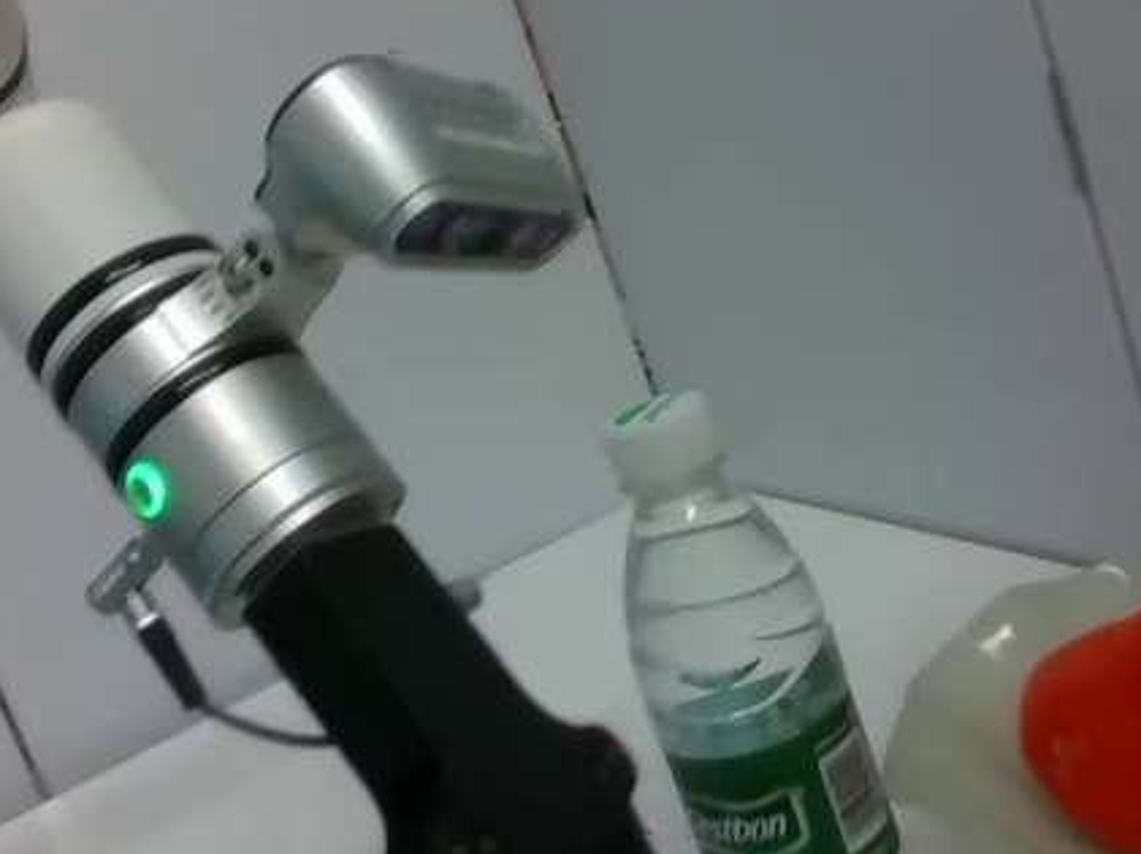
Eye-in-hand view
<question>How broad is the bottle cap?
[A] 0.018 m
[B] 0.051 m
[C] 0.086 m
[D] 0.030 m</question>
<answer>D</answer>
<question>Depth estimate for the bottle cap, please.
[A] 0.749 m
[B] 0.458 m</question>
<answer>B</answer>
